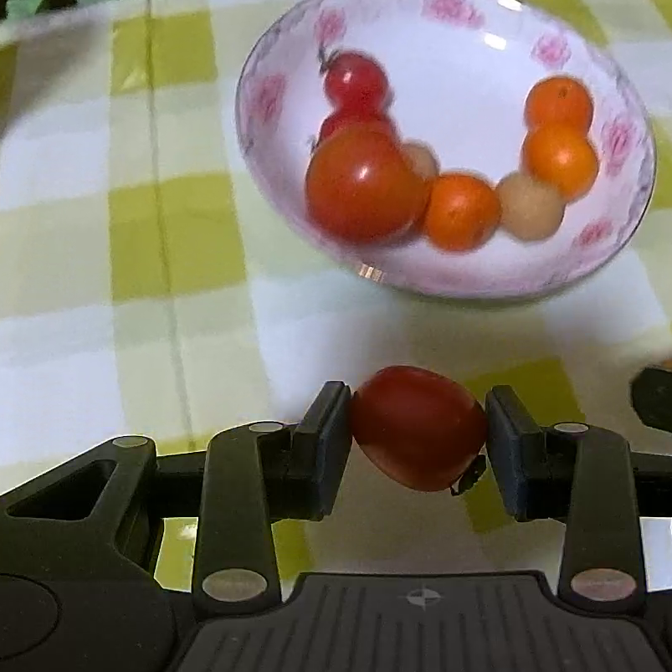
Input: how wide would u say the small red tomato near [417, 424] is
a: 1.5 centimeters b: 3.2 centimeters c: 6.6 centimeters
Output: b
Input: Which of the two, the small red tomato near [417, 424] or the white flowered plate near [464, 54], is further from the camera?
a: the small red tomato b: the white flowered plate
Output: b
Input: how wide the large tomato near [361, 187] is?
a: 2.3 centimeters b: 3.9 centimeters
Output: b
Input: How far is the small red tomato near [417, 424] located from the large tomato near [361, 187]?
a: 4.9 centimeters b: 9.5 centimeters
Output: b
